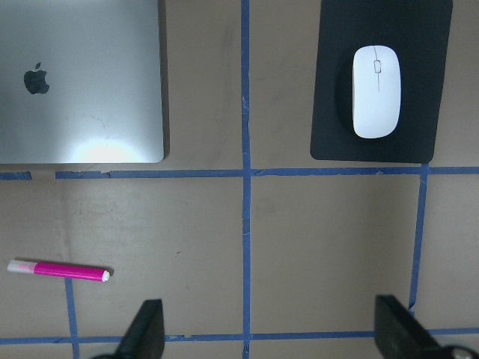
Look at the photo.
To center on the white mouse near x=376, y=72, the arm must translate right.
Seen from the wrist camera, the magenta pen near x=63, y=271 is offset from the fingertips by 25 centimetres to the left.
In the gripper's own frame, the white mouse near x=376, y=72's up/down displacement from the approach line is 16 centimetres up.
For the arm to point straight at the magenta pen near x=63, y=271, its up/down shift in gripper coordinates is 9 centimetres down.
